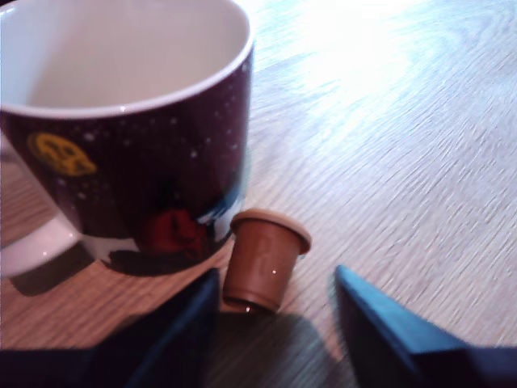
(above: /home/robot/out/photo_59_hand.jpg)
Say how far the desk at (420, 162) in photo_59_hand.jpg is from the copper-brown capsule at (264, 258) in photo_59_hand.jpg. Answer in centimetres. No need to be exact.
12
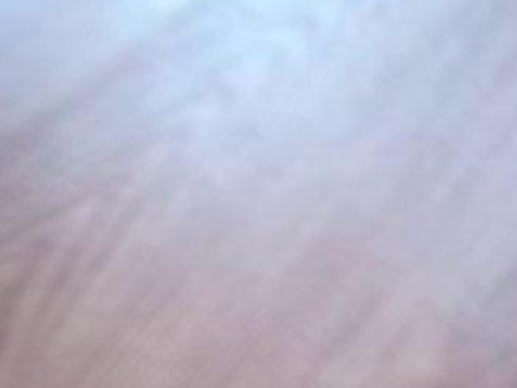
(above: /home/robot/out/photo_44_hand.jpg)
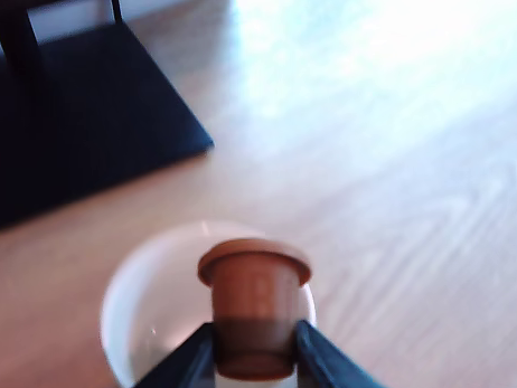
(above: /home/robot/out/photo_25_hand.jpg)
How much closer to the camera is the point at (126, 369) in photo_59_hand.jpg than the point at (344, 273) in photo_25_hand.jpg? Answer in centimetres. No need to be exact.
24
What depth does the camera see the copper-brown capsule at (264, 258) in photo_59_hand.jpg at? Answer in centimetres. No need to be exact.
11
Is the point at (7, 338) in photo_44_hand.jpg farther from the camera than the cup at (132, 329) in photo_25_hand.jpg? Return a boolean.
True
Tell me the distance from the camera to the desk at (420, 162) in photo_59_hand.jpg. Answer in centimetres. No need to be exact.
19
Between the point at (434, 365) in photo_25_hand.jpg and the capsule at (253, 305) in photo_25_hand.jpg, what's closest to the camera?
capsule at (253, 305) in photo_25_hand.jpg
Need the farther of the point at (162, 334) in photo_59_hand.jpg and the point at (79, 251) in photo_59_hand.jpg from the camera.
point at (79, 251) in photo_59_hand.jpg
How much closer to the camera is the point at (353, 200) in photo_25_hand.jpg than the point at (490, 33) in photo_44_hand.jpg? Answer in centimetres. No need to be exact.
9
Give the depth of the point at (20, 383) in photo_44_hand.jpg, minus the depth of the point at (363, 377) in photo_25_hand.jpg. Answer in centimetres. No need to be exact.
16
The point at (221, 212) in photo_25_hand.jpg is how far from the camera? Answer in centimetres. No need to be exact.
34
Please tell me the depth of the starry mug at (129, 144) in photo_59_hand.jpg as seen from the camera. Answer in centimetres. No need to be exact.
9
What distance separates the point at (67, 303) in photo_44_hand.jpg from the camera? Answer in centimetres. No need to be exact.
28
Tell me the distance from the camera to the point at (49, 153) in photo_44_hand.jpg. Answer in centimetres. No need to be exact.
34
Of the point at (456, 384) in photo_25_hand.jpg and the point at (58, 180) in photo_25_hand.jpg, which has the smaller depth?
point at (456, 384) in photo_25_hand.jpg
